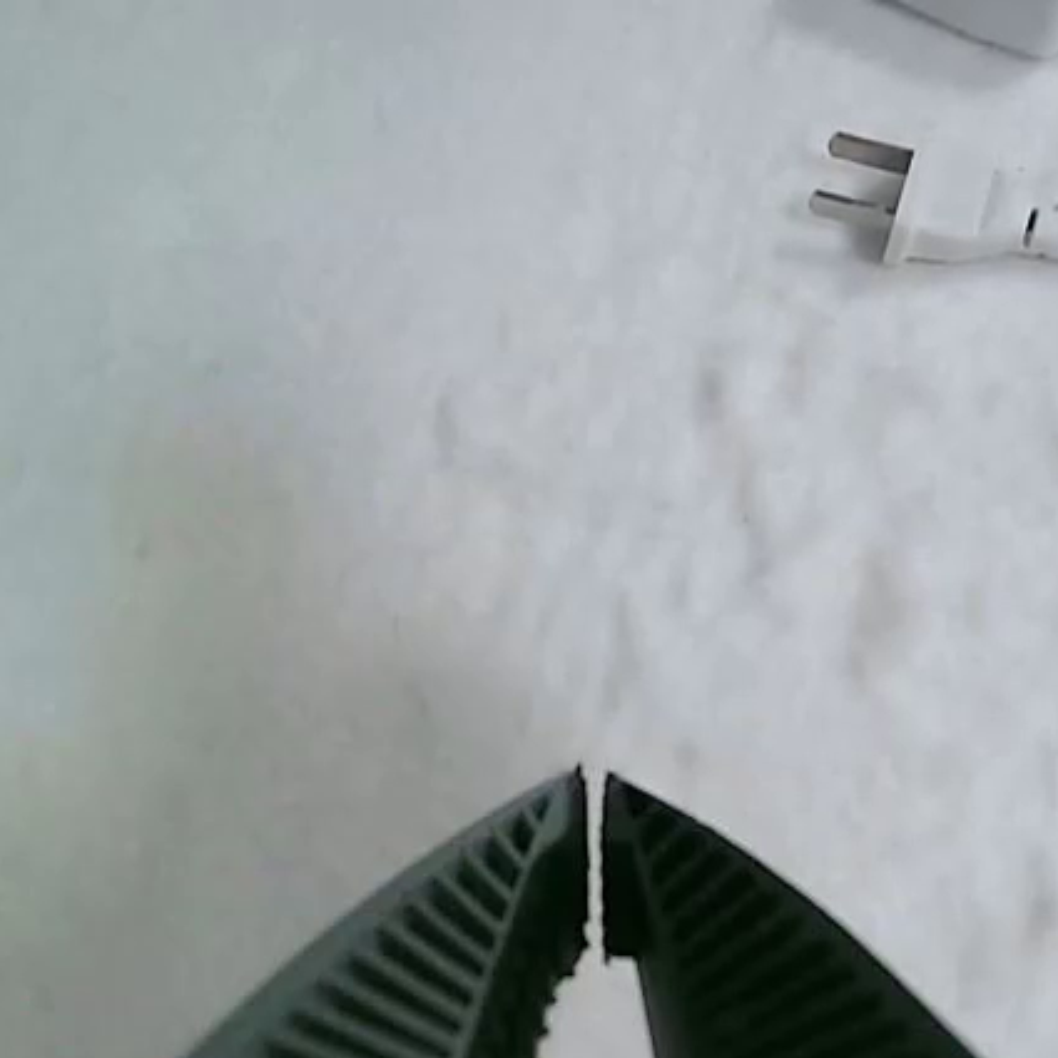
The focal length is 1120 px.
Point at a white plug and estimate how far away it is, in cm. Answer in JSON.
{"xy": [959, 210], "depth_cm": 19.6}
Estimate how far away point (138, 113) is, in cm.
24.9
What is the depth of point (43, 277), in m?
0.24
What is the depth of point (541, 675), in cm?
19.5
